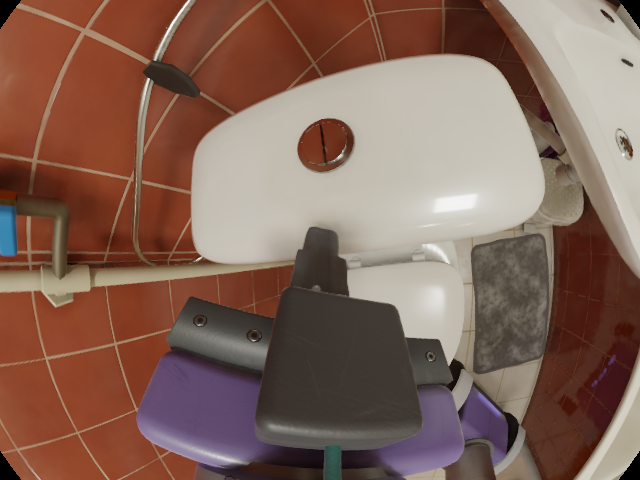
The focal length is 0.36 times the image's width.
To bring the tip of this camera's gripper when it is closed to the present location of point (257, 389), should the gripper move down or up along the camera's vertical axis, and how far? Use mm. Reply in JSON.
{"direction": "down", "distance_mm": 34}

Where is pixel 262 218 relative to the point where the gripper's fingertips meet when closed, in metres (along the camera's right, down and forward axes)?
(-0.051, -0.023, 0.043)

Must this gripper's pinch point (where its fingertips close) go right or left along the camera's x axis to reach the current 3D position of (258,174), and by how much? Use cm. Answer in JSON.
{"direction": "left", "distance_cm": 5.7}

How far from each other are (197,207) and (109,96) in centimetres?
17.9

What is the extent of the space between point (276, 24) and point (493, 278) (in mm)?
1026

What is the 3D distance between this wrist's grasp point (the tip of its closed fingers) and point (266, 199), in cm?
7.4

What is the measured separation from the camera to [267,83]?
0.29 m

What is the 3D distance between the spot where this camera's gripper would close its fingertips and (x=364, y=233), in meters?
0.04

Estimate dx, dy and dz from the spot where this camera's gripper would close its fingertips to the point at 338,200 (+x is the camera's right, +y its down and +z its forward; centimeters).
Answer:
(1.5, -3.4, 1.7)

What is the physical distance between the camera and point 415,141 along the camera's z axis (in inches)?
6.05

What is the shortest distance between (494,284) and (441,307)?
1.737ft

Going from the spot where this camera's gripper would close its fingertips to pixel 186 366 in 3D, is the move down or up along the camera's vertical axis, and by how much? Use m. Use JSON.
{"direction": "down", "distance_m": 0.030}

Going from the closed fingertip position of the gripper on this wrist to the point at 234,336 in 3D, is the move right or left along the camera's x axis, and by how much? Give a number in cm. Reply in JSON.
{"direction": "left", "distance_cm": 2.5}

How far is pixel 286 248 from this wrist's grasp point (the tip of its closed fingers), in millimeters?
48

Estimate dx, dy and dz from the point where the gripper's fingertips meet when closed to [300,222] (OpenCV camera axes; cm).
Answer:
(-1.5, -1.8, 3.0)

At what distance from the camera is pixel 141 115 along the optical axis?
163 mm

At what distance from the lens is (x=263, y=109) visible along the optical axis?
8.22 inches

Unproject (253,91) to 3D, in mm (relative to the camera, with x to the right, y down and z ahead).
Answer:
(-99, -222, 286)

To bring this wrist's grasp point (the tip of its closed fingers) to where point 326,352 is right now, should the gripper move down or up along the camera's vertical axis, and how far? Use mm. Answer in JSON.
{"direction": "down", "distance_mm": 18}

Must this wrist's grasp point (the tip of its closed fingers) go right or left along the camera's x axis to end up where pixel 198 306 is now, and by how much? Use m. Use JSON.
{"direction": "left", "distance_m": 0.039}
